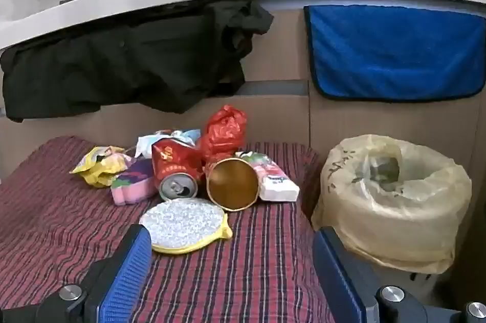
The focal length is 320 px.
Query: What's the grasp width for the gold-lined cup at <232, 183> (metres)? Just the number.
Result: 0.068
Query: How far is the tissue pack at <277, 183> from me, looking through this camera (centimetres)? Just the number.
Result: 40.9
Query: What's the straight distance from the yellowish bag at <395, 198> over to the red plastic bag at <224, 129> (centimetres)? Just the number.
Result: 28.3
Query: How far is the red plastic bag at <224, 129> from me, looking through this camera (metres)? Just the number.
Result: 0.509
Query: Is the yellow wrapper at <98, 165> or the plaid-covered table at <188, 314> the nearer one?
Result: plaid-covered table
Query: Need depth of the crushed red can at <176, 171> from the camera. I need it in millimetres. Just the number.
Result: 408
